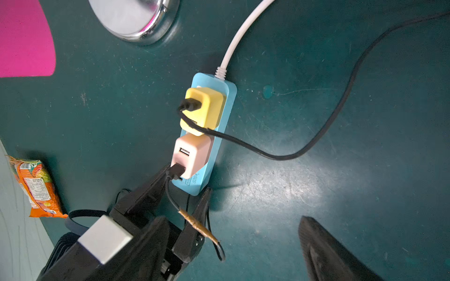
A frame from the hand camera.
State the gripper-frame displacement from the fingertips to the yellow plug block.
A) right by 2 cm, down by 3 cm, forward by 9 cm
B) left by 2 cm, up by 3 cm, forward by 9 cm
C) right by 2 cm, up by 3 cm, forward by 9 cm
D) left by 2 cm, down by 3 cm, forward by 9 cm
B
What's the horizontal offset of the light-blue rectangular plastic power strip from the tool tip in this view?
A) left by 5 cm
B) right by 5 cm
A
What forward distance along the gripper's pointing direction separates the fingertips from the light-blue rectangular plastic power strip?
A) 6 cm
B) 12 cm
B
